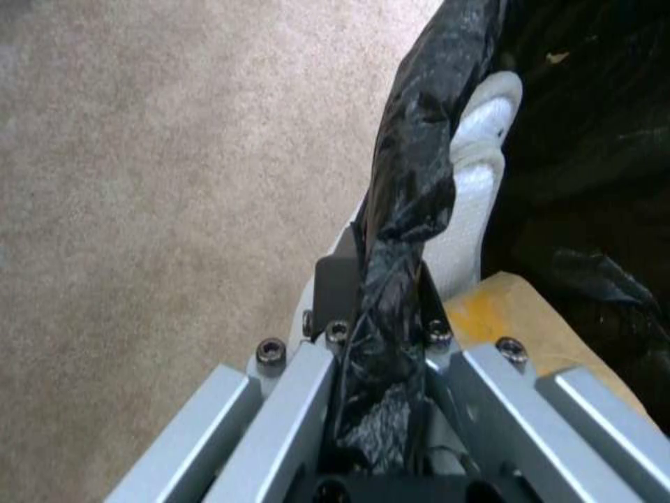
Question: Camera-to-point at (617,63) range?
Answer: Maybe 160 millimeters.

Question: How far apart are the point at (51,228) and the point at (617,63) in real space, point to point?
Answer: Looks like 519 millimeters.

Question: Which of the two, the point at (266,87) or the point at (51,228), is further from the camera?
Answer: The point at (266,87) sits farther back.

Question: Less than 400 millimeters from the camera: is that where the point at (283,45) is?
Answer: no

